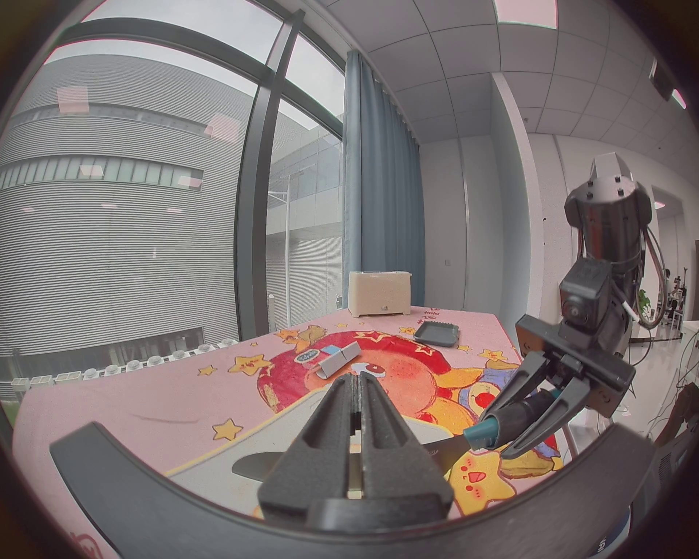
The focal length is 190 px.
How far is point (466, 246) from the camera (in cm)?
257.4
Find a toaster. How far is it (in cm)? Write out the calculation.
Pixel: (379, 292)
Edges: (348, 294), (410, 294)
Span in the image = 410 − 348 = 62 px
Actual span ≈ 23.7 cm
Distance from the camera = focal length × actual span / span in the image = 190 × 23.7 / 62 = 72.6 cm
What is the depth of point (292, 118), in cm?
93.2
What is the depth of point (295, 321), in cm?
106.5
